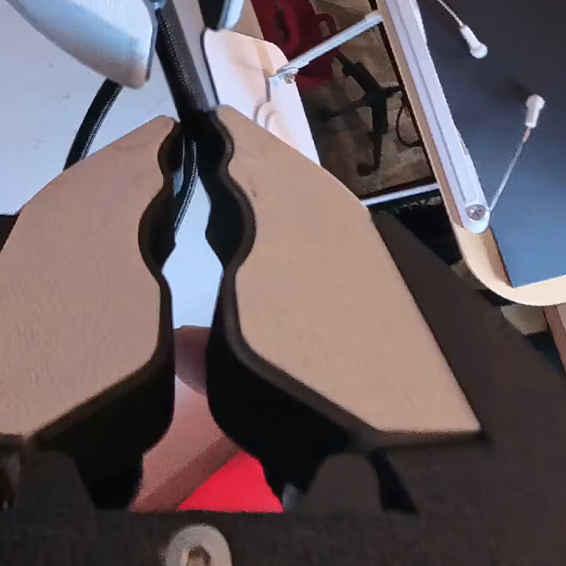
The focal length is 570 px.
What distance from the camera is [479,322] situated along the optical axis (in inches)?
3.29

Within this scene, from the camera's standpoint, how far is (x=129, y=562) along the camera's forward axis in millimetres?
54

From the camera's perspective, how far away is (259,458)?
0.267ft

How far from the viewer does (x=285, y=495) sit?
0.242m

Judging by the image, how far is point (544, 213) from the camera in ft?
1.416

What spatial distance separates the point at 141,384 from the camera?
7.1 cm

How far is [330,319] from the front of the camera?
0.267 ft

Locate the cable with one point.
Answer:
(184, 104)
